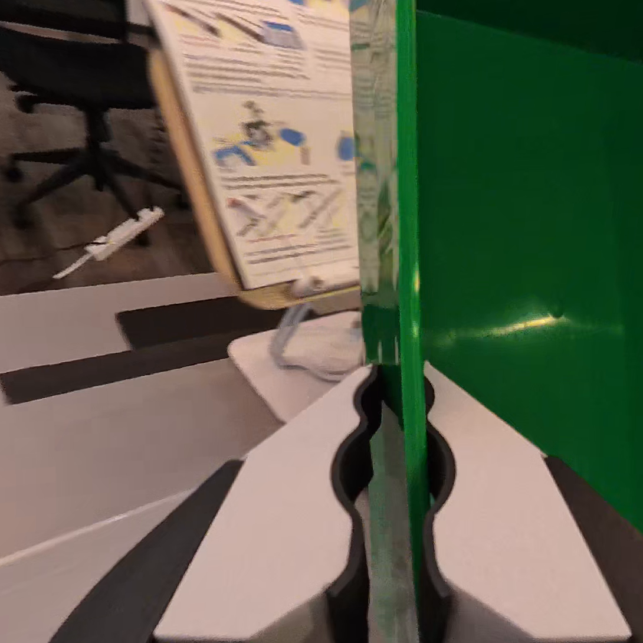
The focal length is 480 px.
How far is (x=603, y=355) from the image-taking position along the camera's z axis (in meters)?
0.20

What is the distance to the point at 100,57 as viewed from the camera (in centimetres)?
194.6

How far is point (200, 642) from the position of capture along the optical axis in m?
0.06

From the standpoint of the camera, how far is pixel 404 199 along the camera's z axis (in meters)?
0.11

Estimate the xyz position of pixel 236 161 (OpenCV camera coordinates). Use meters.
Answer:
(-0.066, -0.129, 0.469)

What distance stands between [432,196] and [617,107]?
0.11m

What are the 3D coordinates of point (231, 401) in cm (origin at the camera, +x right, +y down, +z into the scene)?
(-9.8, 10.1, 56.9)

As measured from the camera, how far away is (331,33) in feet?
1.82

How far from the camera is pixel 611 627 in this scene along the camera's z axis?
0.05m

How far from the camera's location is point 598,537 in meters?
0.07

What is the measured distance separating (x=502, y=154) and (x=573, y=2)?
0.07 meters

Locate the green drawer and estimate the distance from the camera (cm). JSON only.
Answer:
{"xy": [596, 230], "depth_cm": 21.8}

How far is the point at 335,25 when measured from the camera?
559 millimetres
